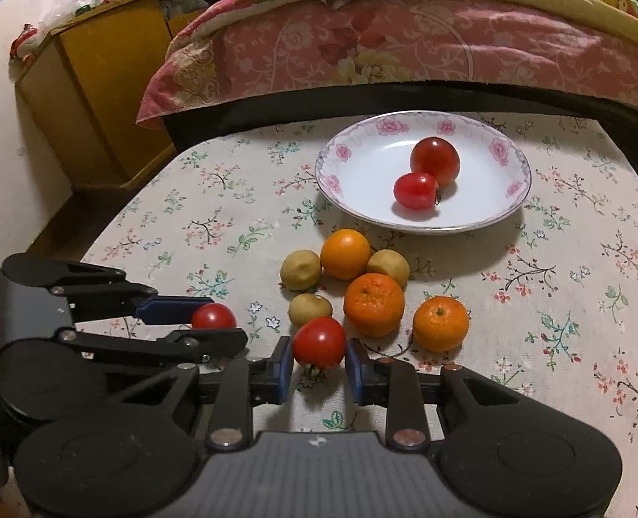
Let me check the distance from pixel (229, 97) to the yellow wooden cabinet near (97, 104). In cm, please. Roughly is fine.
approx. 51 cm

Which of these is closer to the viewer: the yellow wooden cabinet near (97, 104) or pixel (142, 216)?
pixel (142, 216)

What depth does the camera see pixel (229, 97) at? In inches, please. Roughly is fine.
approx. 15 in

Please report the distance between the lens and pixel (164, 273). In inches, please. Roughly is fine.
approx. 10 in

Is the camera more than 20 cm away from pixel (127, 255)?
yes

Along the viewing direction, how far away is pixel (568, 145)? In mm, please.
approx. 254 mm

